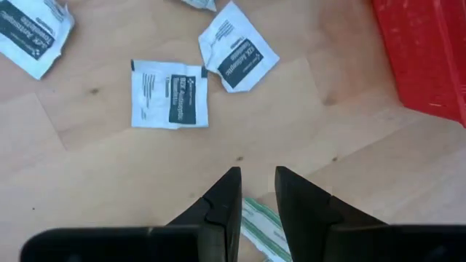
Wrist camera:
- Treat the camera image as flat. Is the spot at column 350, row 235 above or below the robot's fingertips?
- below
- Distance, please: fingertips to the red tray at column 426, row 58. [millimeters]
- 156 millimeters
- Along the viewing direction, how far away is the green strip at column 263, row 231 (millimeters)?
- 192 millimeters
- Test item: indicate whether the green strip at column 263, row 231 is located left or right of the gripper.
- right
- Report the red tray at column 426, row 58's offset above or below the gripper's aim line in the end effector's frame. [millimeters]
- up by 49 millimeters
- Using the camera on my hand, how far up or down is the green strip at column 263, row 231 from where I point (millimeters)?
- down by 86 millimeters
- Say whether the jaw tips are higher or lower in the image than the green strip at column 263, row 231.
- higher
